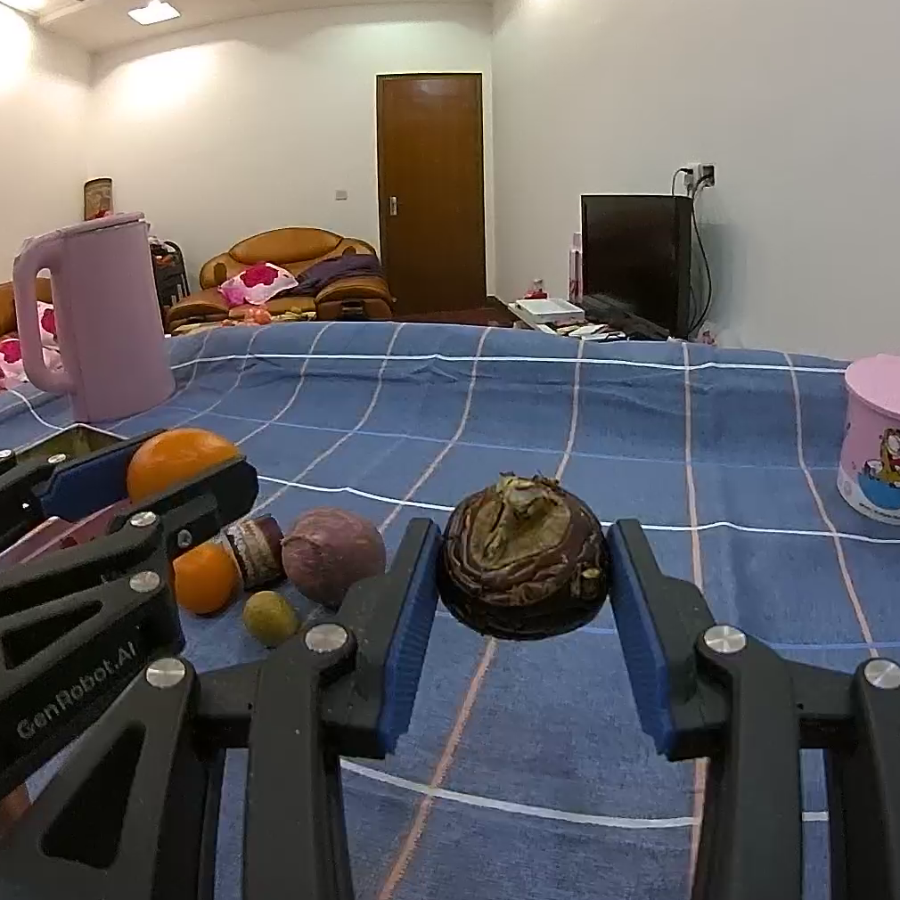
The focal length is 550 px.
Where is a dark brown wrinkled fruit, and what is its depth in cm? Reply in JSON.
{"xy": [525, 568], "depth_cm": 10.4}
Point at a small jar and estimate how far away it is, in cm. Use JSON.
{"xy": [256, 539], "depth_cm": 24.9}
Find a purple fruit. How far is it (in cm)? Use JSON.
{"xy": [333, 552], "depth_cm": 22.7}
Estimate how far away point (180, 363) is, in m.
0.58
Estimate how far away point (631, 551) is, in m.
0.10
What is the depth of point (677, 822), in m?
0.13
